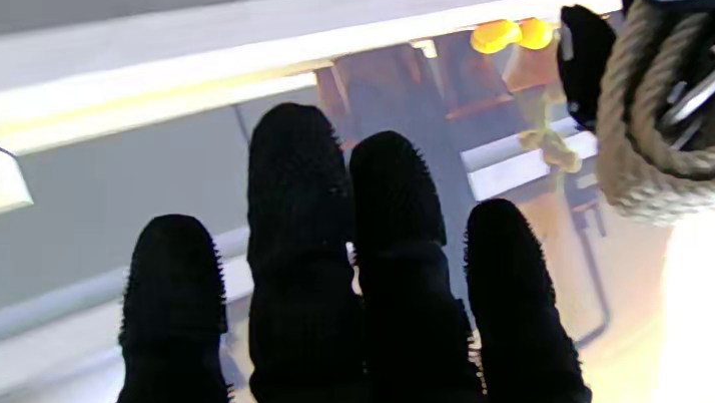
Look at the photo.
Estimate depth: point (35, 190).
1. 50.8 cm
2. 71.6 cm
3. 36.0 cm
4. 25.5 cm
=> 3
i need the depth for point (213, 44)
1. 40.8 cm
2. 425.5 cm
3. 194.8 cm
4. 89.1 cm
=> 1
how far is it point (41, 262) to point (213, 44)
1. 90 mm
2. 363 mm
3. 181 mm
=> 3
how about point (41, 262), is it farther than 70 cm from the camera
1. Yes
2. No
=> 2
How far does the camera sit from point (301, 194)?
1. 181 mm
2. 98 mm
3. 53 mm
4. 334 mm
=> 2
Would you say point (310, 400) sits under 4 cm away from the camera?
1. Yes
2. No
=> 2
